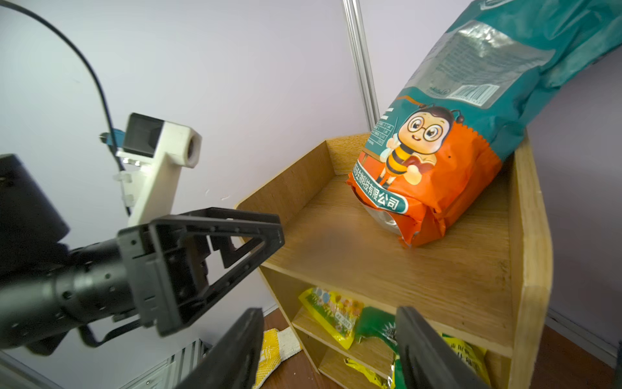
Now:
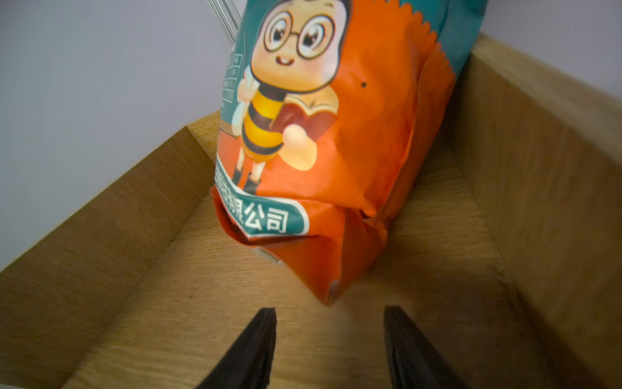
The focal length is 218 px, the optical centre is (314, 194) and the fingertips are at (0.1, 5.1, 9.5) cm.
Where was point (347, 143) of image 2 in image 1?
[436, 178]
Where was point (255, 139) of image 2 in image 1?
[393, 166]
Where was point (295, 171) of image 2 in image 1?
[409, 184]
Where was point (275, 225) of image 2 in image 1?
[391, 205]
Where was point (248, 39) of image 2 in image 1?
[398, 120]
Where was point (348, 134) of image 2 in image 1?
[437, 175]
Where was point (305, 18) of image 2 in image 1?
[430, 123]
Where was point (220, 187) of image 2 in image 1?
[361, 182]
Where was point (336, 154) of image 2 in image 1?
[429, 181]
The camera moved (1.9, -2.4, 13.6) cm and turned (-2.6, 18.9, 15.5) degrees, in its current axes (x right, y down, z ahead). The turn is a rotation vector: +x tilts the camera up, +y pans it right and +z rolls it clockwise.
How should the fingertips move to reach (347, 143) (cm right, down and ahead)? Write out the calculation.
Same point in image 1: (436, 178)
Lens distortion: small
With the camera's turn undone = (436, 178) rotated by (2.6, -18.9, -15.5) degrees = (346, 151)
Disparity in y = 151 − 143 = 8 px, too small to triangulate
Depth ≈ 9.1 cm
Right of the camera = (x − centre x) × depth ÷ focal length = (347 − 314) × 9.1 ÷ 218 = 1.4 cm
Down from the camera = (y − centre y) × depth ÷ focal length = (143 − 194) × 9.1 ÷ 218 = -2.1 cm
From the fingertips = (right, down, depth) − fingertips = (1.4, -2.1, 9.1) − (0.1, 5.1, 9.5) = (1.3, -7.2, -0.4) cm
Between the fingers? no
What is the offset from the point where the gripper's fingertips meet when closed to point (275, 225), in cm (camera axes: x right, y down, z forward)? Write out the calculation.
Same point in image 1: (391, 205)
Lens distortion: small
With the camera's turn undone = (391, 205) rotated by (2.6, -18.9, -15.5) degrees = (316, 184)
Disparity in x = 316 − 275 = 41 px
Pixels from centre = 316 − 314 = 2 px
Depth = (focal length × move right − pixels from centre × move ahead) ÷ disparity = (218 × 1.9 − 2 × 13.6) ÷ 41 = (414.2 − 27.2) ÷ 41 = 387 ÷ 41 = 9.4 cm
Right of the camera = (x − centre x) × depth ÷ focal length = (275 − 314) × 9.4 ÷ 218 = -1.7 cm
Down from the camera = (y − centre y) × depth ÷ focal length = (225 − 194) × 9.4 ÷ 218 = 1.3 cm
From the fingertips = (right, down, depth) − fingertips = (-1.7, 1.3, 9.4) − (0.1, 5.1, 9.5) = (-1.8, -3.8, -0.1) cm
Between the fingers? no
